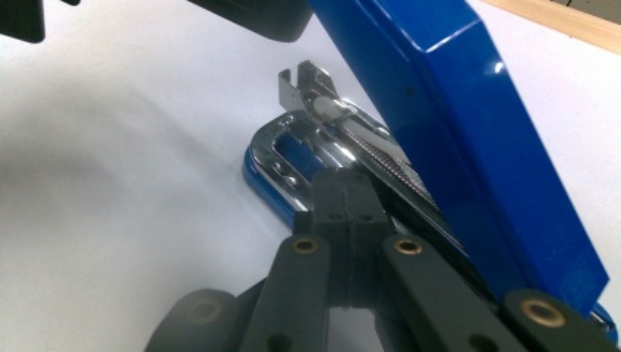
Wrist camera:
Now determine: the surface at column 289, row 99 or the stapler near column 469, row 132, which is farther from the camera?
The surface at column 289, row 99

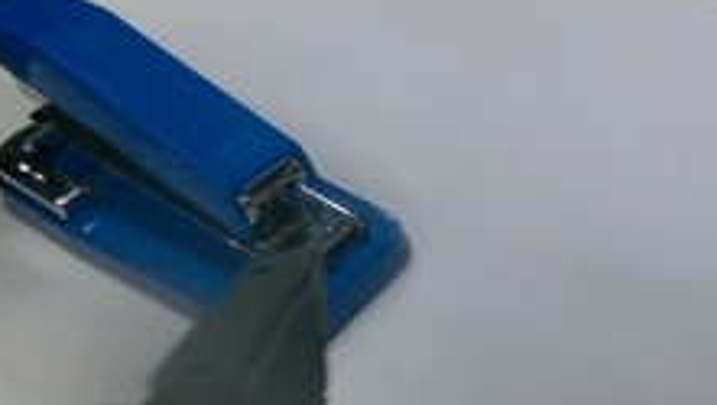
Now determine: the stapler near column 131, row 92 or the surface at column 270, row 400, which is farther from the camera?
The stapler near column 131, row 92

